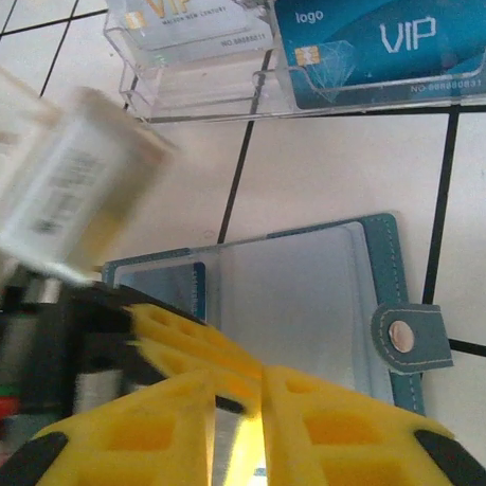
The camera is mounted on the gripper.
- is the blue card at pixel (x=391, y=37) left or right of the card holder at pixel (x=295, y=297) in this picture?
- right
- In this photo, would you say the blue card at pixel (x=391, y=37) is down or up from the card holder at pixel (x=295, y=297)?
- up
